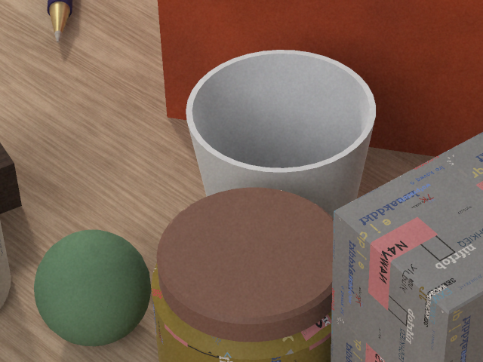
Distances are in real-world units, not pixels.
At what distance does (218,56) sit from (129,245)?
148 mm

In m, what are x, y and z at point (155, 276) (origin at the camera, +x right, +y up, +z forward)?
(-0.038, -0.042, 0.655)

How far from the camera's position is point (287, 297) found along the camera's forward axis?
2.031 ft

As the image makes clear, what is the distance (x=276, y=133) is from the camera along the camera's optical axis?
2.543 ft

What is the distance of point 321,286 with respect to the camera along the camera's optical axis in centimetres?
62.3

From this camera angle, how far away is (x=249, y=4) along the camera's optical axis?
2.606ft

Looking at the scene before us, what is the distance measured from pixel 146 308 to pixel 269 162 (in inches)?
4.34

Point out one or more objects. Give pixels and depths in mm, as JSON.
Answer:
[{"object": "ball", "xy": [92, 288], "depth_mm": 700}]

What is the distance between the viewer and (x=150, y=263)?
30.66 inches

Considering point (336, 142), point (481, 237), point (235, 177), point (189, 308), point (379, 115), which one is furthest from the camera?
point (379, 115)

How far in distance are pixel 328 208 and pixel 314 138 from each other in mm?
67

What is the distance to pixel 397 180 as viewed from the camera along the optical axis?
575 millimetres

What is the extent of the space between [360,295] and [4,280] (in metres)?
0.240

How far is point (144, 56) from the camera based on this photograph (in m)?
0.907

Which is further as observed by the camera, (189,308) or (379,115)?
(379,115)

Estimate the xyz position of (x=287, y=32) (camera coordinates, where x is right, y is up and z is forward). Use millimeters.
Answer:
(24, 79, 801)

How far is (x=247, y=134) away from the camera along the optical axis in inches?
30.35

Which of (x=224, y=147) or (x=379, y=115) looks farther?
(x=379, y=115)
